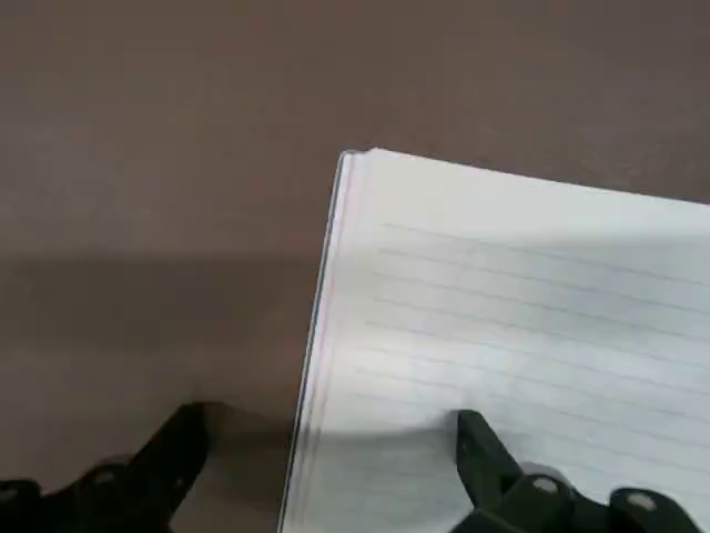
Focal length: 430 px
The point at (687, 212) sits 5.2 in from the camera.
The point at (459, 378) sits 5.4 in from the camera.
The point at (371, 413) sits 5.5 in from the camera.
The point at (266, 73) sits 5.4 in from the camera.
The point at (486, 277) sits 5.3 in from the camera.
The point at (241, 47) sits 5.4 in from the camera.
